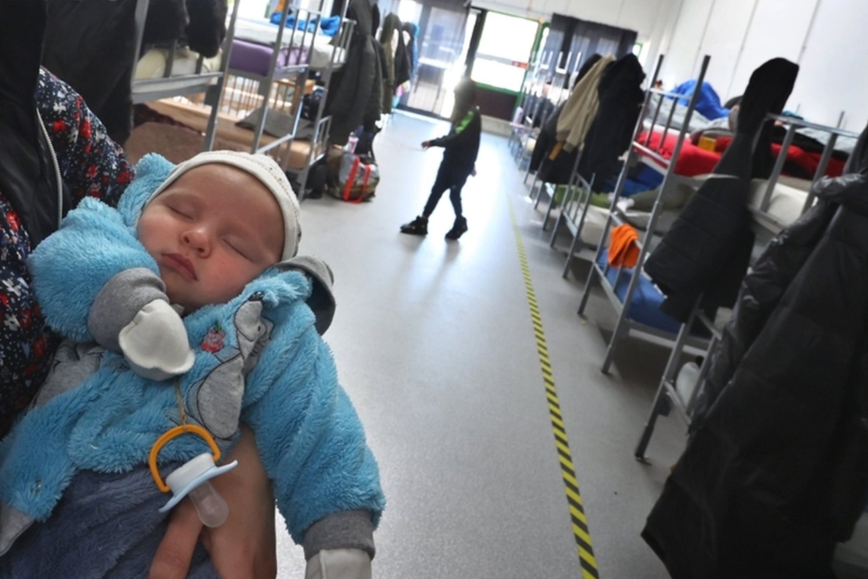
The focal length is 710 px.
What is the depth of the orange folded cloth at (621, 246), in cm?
435.2
